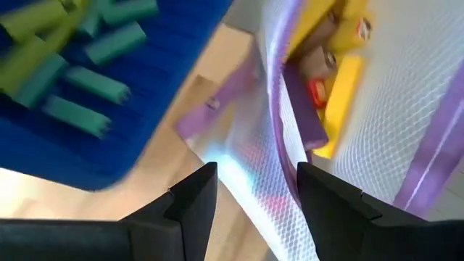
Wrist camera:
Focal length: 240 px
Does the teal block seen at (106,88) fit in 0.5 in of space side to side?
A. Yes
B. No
B
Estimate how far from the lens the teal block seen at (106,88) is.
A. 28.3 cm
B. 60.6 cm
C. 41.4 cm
A
